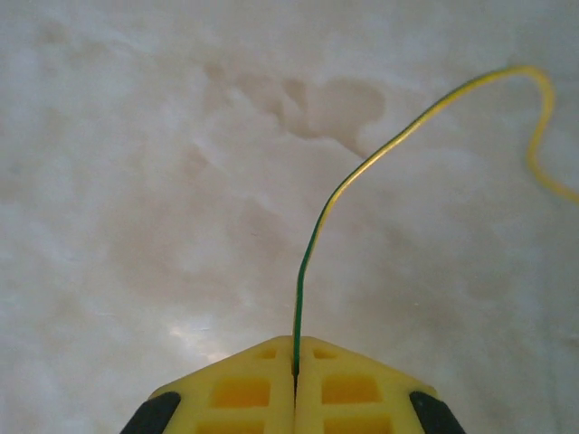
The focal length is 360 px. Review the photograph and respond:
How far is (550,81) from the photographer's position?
4.37 inches

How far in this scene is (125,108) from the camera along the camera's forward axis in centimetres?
15.6

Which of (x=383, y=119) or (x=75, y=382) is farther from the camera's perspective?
(x=75, y=382)

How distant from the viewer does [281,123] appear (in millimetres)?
135

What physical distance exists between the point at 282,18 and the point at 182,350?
5.34 inches

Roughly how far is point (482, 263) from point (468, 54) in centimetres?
7.0

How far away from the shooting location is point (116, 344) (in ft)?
0.480

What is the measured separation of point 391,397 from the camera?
62mm

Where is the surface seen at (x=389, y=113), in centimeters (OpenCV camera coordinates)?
(3.5, -3.8, 12.4)

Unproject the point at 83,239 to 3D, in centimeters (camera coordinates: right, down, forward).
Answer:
(-9.1, 0.8, 15.6)

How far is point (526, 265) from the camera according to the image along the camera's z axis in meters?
0.109

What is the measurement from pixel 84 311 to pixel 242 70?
0.399 ft

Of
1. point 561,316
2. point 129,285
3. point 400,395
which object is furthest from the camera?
point 129,285

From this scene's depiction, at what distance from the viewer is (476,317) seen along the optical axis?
0.364 ft

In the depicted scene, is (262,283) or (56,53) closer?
(262,283)

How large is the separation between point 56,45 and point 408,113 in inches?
6.64

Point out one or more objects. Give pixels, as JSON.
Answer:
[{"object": "thin yellow-green cable", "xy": [360, 169]}]

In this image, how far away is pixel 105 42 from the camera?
0.163 metres
